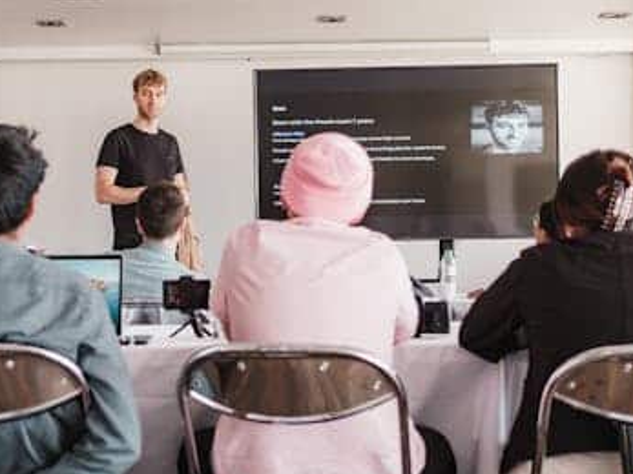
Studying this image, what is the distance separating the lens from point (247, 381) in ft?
6.67

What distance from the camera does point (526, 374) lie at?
2410 millimetres

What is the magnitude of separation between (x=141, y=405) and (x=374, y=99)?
6824 mm

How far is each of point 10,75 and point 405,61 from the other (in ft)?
10.7

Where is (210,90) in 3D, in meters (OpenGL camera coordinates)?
(-0.87, 1.21, -9.61)

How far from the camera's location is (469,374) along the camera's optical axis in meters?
2.52

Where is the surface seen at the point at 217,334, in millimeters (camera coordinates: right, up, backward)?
(-260, -257, -3090)

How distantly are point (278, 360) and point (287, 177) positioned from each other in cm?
53

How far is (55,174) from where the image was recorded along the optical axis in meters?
9.65

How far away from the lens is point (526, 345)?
2384 millimetres

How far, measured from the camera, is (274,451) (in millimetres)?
2148

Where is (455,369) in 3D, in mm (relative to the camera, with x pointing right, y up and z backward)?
(290, -278, -2510)

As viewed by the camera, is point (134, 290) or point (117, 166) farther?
point (117, 166)

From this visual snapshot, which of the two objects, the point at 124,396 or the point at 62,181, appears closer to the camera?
the point at 124,396

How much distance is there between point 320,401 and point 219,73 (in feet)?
25.5

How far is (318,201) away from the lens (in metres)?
2.36

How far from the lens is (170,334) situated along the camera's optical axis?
10.4ft

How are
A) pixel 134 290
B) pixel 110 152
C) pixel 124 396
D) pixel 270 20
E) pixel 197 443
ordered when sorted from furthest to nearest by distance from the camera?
pixel 270 20
pixel 110 152
pixel 134 290
pixel 197 443
pixel 124 396

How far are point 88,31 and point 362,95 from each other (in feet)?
7.06

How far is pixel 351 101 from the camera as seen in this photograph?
30.0ft

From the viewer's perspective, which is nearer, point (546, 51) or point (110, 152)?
point (110, 152)

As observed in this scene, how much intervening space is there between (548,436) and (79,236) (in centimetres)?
780

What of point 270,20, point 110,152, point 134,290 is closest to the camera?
point 134,290
